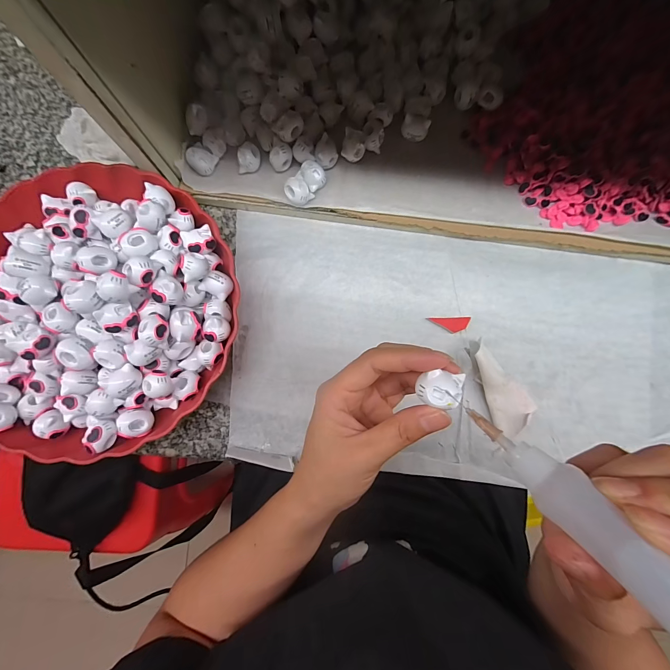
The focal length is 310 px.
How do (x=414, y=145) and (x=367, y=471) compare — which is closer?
(x=367, y=471)

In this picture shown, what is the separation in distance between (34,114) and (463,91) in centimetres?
46.2

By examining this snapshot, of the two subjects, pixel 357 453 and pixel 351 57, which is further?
pixel 351 57

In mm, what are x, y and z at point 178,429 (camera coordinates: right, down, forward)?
(-145, 88, 290)

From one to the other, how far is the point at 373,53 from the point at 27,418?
1.500 ft

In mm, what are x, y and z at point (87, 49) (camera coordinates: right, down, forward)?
(-149, -172, 188)

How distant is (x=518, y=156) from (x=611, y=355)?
0.212 meters

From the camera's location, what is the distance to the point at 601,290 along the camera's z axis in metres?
0.308

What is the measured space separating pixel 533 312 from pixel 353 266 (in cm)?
18.0

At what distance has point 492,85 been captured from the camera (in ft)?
1.011

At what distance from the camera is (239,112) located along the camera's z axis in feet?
1.003

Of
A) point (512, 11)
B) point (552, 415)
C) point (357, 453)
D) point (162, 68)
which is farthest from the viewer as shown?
point (512, 11)

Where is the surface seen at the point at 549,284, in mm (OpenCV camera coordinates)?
(209, -49, 305)

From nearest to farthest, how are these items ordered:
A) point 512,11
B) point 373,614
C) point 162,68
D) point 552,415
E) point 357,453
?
point 357,453
point 373,614
point 162,68
point 552,415
point 512,11

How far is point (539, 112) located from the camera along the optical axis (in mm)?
303

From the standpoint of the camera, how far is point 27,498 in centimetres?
45.7

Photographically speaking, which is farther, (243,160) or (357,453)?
(243,160)

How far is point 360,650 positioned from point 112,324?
0.880 ft

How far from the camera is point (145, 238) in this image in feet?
0.821

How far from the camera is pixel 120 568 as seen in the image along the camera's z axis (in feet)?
1.820

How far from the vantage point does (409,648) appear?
18.3 cm

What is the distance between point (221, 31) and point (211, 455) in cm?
39.0

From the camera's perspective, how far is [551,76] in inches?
12.20
